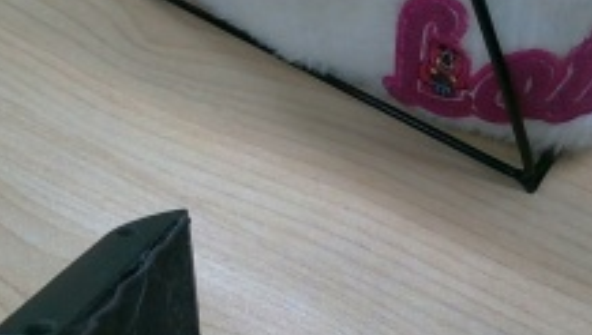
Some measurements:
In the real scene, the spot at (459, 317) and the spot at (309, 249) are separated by 2 in, point to point.
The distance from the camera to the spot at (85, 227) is 8 in.
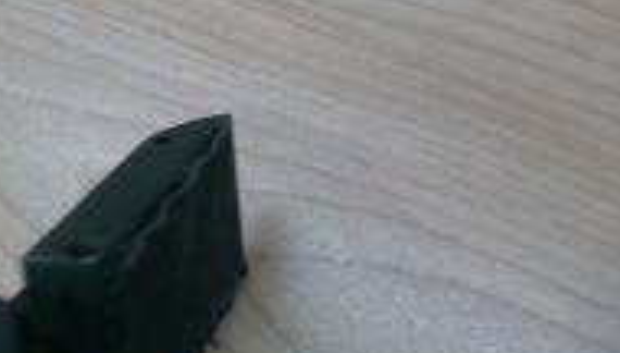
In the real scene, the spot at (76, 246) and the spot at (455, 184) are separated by 2 in, point to point.
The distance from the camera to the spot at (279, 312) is 4 in.
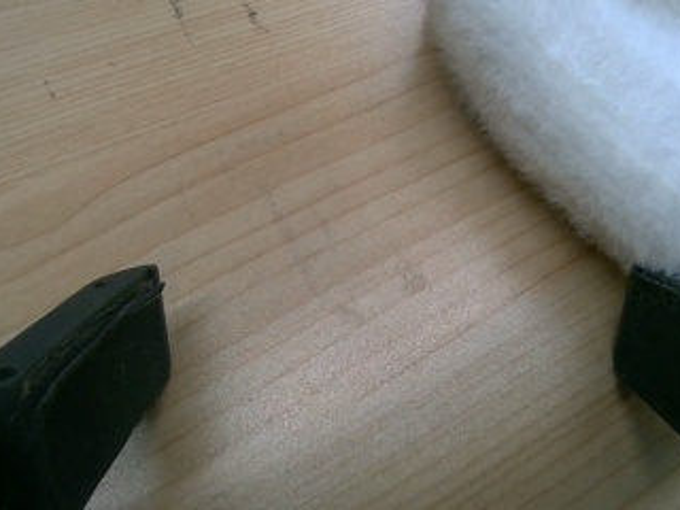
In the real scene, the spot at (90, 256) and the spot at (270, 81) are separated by 3 in, point to point.
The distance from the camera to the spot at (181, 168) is 5 in.
